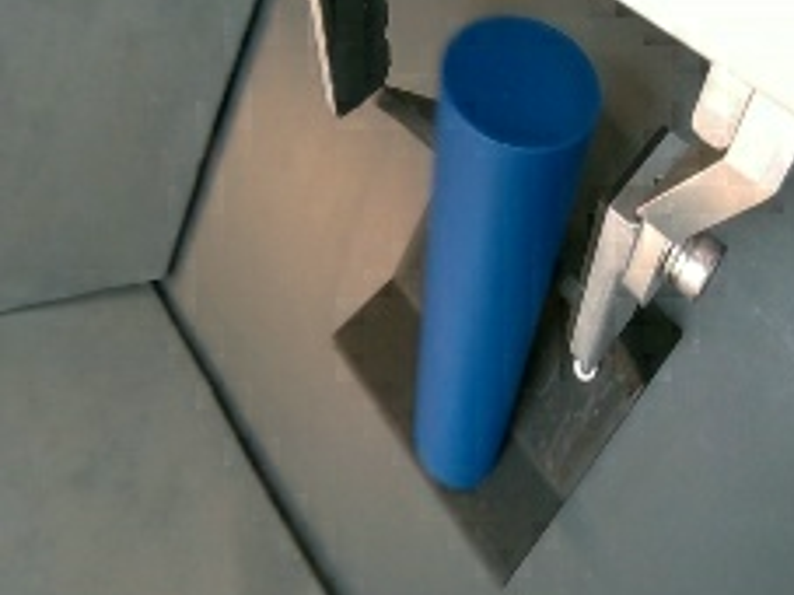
| width of the blue cylinder at 519,103 in scene (cm) | 4 |
| range to the blue cylinder at 519,103 (cm) | 13 |
